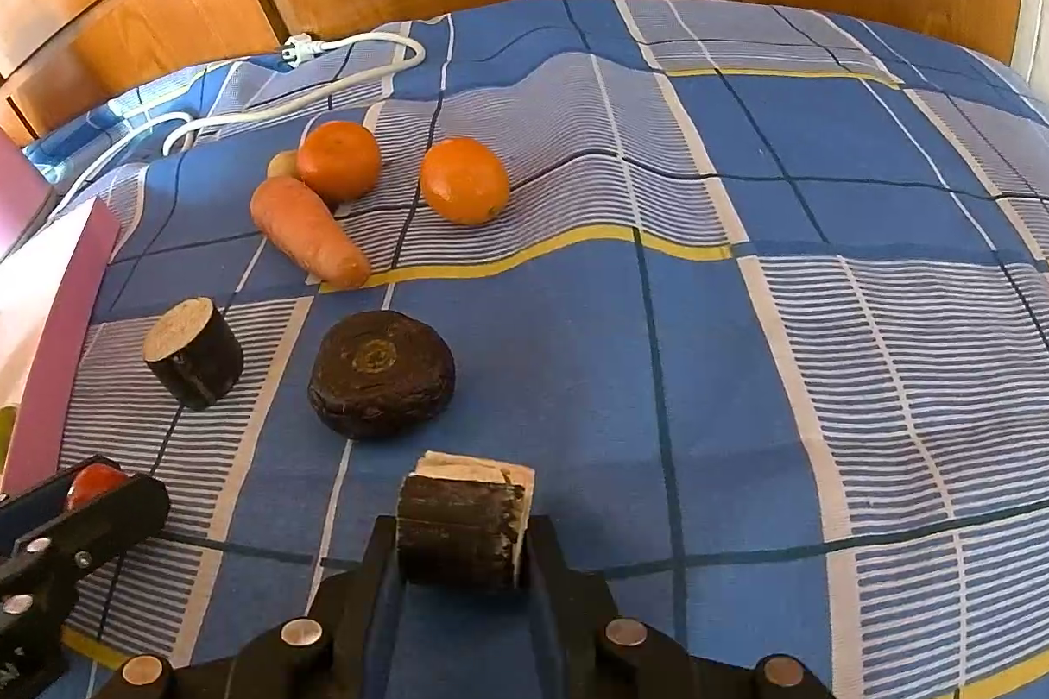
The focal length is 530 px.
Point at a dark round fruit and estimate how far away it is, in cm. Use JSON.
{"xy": [384, 368], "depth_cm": 14.4}
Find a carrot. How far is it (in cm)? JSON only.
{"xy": [293, 217], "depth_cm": 20.5}
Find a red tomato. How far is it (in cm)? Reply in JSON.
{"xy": [91, 481], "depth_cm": 13.5}
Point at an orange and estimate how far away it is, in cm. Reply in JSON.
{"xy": [465, 185], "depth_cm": 18.8}
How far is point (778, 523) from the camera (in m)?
0.106
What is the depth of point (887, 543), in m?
0.093
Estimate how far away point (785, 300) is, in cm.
14.7
